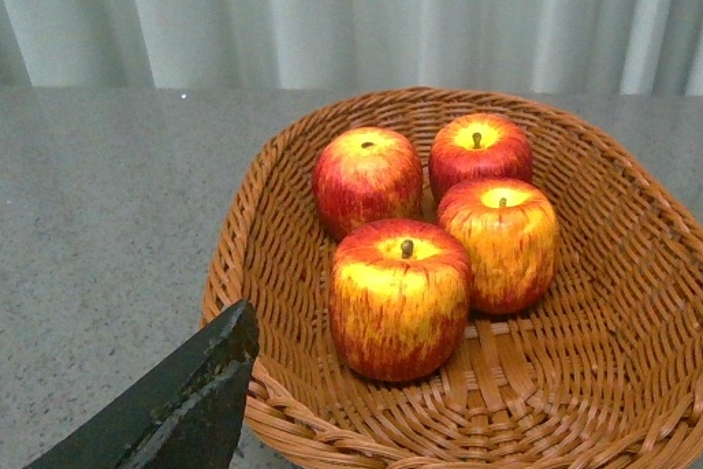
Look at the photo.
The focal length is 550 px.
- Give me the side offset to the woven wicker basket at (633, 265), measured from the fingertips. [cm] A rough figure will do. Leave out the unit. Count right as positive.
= 10
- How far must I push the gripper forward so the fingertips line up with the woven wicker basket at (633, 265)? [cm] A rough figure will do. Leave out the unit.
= 16
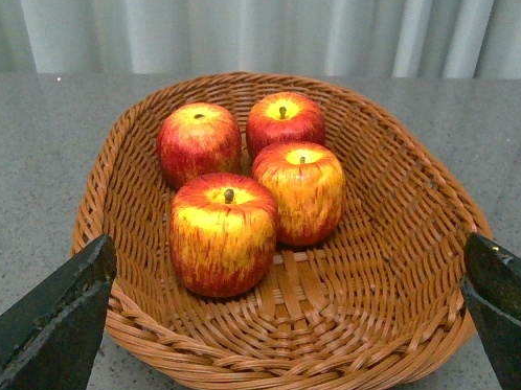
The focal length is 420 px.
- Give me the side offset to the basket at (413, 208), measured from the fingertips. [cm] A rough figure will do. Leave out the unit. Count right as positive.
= 11
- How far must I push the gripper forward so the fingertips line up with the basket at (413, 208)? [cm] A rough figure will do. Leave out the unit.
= 15
